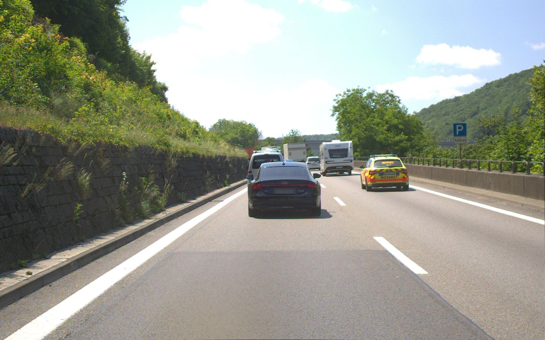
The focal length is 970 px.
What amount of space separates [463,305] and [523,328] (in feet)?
4.64

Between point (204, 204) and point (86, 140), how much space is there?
1238 centimetres

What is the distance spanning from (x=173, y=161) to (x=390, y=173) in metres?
12.6

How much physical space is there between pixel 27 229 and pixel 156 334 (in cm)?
497

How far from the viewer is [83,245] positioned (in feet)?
50.9

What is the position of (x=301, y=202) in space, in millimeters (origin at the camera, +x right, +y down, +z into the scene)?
(751, 878, 23754)

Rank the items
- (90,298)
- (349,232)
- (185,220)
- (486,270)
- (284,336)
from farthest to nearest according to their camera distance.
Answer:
(185,220), (349,232), (486,270), (90,298), (284,336)

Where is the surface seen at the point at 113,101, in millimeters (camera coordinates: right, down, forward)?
(-5737, -2380, 35595)

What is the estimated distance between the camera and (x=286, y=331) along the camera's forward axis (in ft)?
28.3

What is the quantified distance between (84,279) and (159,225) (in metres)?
8.56

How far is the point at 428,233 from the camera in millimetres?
19759

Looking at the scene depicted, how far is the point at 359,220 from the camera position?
2393 cm

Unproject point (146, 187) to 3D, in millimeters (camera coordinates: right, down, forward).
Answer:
(-3010, 505, 23600)

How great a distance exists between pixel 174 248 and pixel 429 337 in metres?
8.82

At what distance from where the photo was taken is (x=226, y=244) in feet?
56.7

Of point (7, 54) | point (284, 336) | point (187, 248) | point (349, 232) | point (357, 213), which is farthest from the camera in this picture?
point (357, 213)

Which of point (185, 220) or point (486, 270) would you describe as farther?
point (185, 220)

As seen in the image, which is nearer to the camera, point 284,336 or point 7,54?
point 284,336

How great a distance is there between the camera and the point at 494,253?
15.6 meters

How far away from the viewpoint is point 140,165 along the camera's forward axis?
2387 centimetres

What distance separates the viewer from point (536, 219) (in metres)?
23.3

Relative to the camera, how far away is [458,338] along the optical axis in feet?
27.3

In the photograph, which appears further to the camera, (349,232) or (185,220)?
(185,220)
